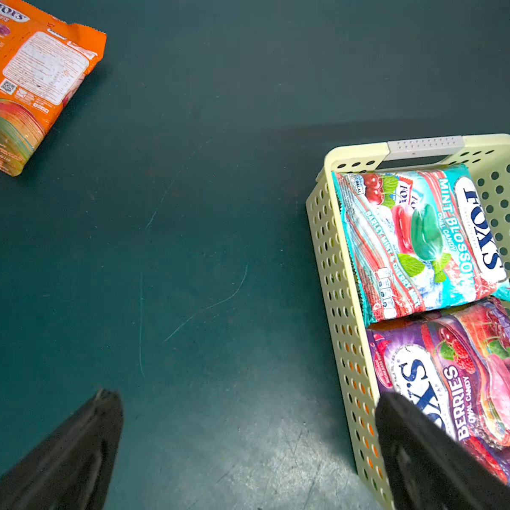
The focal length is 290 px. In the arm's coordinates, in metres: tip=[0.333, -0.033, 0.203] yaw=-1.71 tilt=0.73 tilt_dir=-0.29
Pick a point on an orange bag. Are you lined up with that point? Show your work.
Orange bag: pixel (0, 83)
Going straight down, the gripper lands at: (223, 354)
Gap right in the image ~ -0.230 m
Gap up in the image ~ 0.243 m
Image right, in the arm's axes = (cos(yaw), sin(yaw)) = (cos(-1.71), sin(-1.71)) = (-0.139, -0.990)
Image up, in the arm's axes = (-sin(yaw), cos(yaw)) = (0.990, -0.139)
Move = gap right * image right + gap up * image up = -0.230 * (-0.139, -0.990) + 0.243 * (0.990, -0.139) = (0.273, 0.194) m
Goal = tip + move = (0.333, -0.033) + (0.273, 0.194) = (0.606, 0.161) m
Length of the move = sqrt(0.273**2 + 0.194**2) = 0.335 m
Lined up (within 0.02 m)? 0.335 >= 0.02, so no
